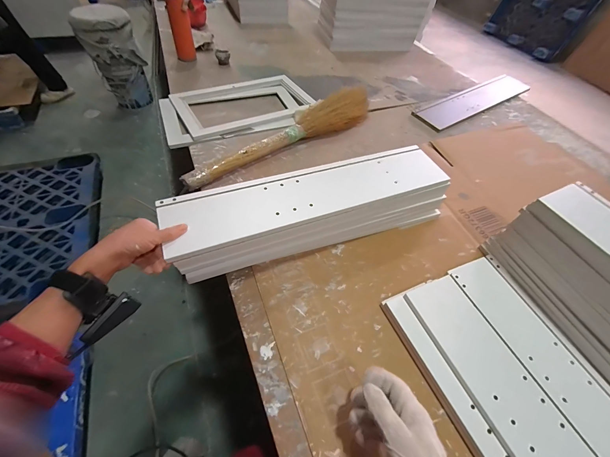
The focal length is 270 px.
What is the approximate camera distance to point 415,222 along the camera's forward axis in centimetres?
62.2

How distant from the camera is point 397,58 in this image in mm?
1302

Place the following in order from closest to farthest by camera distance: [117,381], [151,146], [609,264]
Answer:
1. [609,264]
2. [117,381]
3. [151,146]

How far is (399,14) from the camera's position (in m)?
1.170

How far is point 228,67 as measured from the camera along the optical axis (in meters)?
1.086

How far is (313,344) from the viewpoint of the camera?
0.450 m

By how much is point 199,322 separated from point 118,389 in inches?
14.31

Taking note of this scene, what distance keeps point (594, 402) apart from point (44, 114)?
277.5cm

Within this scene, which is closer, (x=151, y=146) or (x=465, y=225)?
(x=465, y=225)

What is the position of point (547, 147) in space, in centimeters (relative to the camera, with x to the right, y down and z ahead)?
(72.2, -23.9, 79.7)

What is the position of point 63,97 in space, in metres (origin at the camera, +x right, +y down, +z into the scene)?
(-1.774, -0.961, 1.968)

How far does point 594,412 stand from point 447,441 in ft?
0.766

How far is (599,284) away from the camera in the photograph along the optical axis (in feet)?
1.375

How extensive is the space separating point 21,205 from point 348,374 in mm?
1710

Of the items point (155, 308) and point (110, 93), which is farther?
point (110, 93)

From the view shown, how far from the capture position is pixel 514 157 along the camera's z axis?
77.9 centimetres

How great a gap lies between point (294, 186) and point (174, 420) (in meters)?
1.036

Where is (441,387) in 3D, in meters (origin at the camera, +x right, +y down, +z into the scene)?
(0.212, 0.247, 0.415)

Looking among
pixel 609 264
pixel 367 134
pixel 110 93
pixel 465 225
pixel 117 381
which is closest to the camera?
pixel 609 264

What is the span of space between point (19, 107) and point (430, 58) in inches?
95.03

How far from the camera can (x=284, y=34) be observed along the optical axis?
1.304m

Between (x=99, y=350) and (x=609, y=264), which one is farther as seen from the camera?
(x=99, y=350)

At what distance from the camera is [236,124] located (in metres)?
0.790
